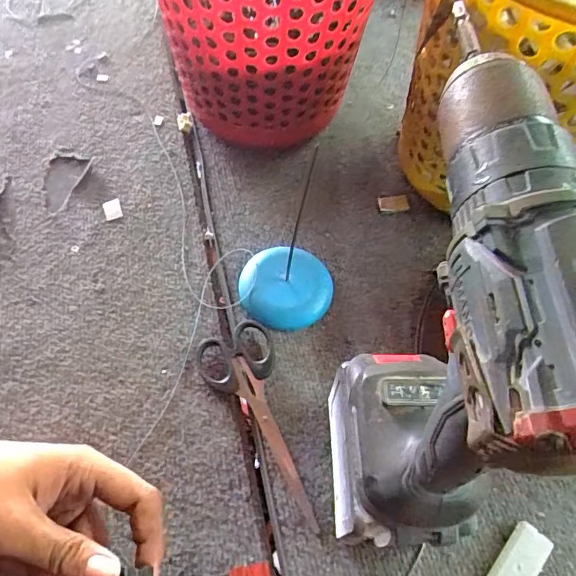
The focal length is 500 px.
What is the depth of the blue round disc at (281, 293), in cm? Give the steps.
Opposite edges: (237, 288), (334, 288)
Actual size across the line of sight ≈ 9.0 cm
Apparent size = 334 − 237 = 97 px
Distance from the camera = focal length × actual size / apparent size = 500 × 9.0 / 97 = 46.4 cm
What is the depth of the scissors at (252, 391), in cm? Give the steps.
Opposite edges: (254, 321), (307, 526)
Actual size across the line of sight ≈ 16.9 cm
Apparent size = √((307 − 254)² + (526 − 321)²) = 212 px
Distance from the camera = focal length × actual size / apparent size = 500 × 16.9 / 212 = 39.9 cm
